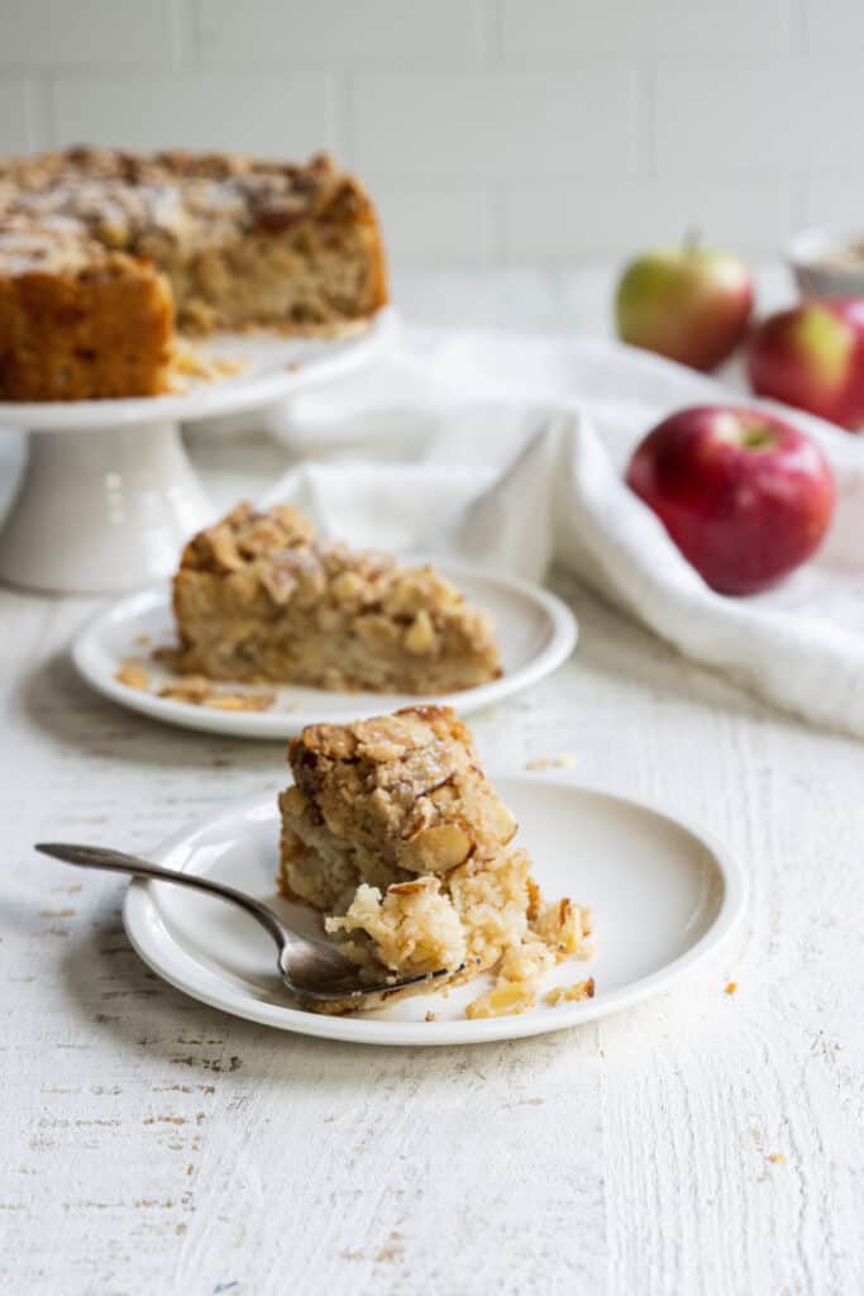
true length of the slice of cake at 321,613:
12 cm
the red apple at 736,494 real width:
8 cm
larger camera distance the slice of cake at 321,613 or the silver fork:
the slice of cake
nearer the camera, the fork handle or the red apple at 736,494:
the fork handle
